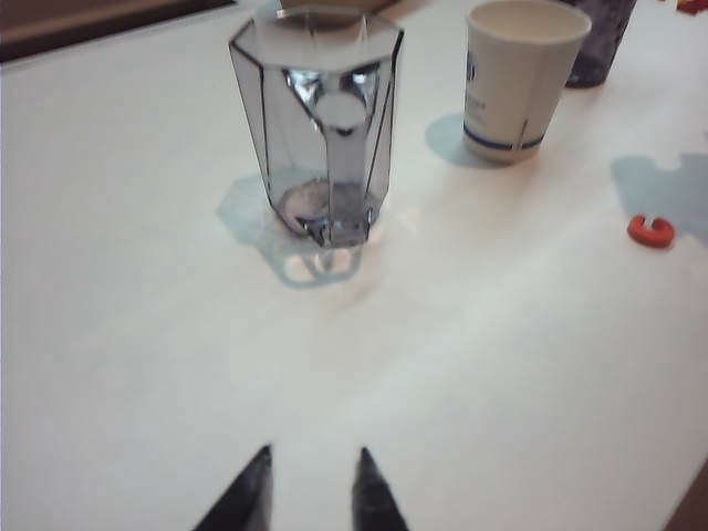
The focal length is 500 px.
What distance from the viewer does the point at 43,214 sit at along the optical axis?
29.5cm

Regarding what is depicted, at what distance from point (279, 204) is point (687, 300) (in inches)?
8.51

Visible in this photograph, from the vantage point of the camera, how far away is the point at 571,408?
0.693ft

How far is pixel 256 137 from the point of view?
245 millimetres

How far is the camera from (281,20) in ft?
0.826

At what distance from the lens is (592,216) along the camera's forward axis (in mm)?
301

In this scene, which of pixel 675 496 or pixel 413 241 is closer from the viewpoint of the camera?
pixel 675 496

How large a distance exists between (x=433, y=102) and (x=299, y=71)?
0.719 ft

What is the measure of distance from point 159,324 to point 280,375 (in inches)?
2.61

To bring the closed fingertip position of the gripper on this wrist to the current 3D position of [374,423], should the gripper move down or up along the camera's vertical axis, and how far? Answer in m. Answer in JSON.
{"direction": "down", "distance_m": 0.026}

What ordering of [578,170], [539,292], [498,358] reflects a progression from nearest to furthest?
1. [498,358]
2. [539,292]
3. [578,170]

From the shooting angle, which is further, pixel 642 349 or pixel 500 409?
pixel 642 349

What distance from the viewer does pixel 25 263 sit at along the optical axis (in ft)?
0.875

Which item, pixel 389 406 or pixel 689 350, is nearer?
pixel 389 406

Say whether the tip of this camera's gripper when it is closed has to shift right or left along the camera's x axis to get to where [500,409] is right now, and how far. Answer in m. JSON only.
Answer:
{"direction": "right", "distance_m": 0.067}

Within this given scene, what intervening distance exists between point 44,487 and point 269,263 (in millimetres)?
136

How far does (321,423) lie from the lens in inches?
8.07

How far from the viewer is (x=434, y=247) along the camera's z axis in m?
0.280

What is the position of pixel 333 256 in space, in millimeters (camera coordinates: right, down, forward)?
(-16, -6, 274)

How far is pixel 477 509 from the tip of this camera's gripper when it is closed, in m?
0.113

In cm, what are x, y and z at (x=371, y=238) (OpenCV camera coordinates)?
(0.4, -1.6, 28.5)

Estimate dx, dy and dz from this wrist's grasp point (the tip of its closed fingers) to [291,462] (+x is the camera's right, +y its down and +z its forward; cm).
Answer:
(-1.8, 3.7, 9.8)

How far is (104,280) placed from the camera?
25.9 cm

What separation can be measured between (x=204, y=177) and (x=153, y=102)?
11.6cm

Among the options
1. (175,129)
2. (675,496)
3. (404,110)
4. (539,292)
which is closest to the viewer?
(675,496)

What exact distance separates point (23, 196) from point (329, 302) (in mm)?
207

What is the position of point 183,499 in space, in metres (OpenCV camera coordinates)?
(-0.065, 0.084, 0.183)
